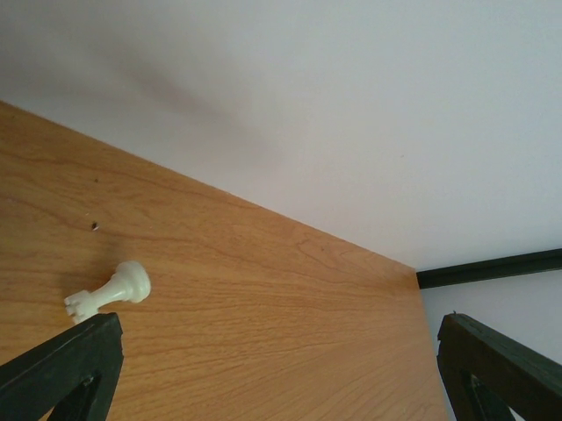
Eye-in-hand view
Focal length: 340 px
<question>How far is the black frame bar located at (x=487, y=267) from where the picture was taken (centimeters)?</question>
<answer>Somewhere near 59 centimeters.</answer>
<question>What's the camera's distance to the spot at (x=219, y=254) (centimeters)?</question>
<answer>20 centimeters.</answer>
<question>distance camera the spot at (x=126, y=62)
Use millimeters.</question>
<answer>I'd estimate 117 millimeters.</answer>
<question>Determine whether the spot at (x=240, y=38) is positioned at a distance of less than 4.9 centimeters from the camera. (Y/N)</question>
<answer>N.</answer>
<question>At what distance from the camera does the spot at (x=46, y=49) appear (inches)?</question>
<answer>Around 4 inches.</answer>
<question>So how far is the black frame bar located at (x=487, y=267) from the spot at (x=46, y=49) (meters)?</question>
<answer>~0.67 meters</answer>
